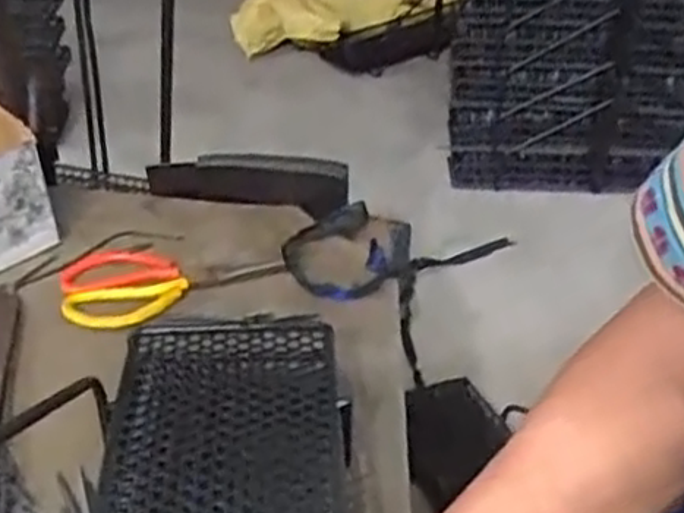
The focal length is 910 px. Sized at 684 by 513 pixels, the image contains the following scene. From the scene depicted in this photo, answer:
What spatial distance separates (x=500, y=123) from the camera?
1781 mm

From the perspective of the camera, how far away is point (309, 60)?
2376 millimetres

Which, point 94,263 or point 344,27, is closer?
point 94,263

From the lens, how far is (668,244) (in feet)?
1.260

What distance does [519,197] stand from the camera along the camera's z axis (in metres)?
1.850

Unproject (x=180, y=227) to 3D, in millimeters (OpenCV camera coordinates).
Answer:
(-155, -27, 871)

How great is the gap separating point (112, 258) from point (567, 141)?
117.0 centimetres

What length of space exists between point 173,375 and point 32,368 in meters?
0.162

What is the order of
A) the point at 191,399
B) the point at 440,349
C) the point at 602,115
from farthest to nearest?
the point at 602,115 → the point at 440,349 → the point at 191,399

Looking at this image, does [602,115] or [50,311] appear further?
[602,115]

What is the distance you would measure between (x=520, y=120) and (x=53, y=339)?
1.231 meters

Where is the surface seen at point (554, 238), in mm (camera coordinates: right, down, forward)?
(391, -34, 1710)

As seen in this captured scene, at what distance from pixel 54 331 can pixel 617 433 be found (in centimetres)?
48.9

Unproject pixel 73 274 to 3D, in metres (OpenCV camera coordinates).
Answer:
(-0.234, 0.016, 0.788)

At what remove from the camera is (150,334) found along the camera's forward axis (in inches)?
25.41

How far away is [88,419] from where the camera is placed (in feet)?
2.097

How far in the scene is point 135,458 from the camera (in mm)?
546

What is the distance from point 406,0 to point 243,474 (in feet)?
6.599

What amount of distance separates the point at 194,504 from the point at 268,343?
15.2 cm

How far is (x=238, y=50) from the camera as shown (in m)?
2.296

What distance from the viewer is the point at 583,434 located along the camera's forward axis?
0.387m

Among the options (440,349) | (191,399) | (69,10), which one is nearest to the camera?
(191,399)
